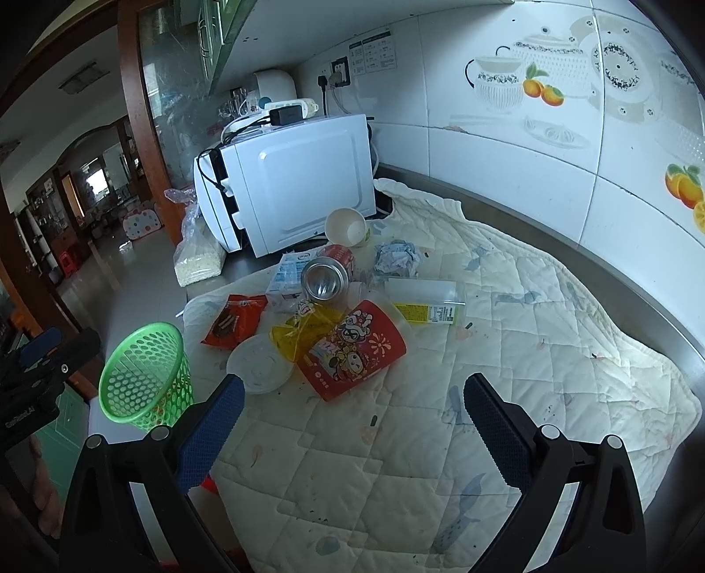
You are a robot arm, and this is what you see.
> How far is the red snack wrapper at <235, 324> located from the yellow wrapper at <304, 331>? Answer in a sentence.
The direct distance between the red snack wrapper at <235, 324> and the yellow wrapper at <304, 331> works out to 13.4 centimetres.
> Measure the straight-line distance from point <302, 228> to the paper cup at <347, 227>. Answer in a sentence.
The vector from point <302, 228> to the paper cup at <347, 227> has a length of 13.2 centimetres.
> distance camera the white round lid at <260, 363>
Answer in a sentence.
The camera is separated from the white round lid at <260, 363> by 33.9 centimetres.
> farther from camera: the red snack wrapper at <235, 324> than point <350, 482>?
yes
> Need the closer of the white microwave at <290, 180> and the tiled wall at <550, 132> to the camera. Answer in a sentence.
Of the white microwave at <290, 180> and the tiled wall at <550, 132>, the camera is closer to the tiled wall.
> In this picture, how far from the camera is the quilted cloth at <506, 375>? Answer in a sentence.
In camera coordinates, the quilted cloth at <506, 375> has a depth of 28.3 centimetres.
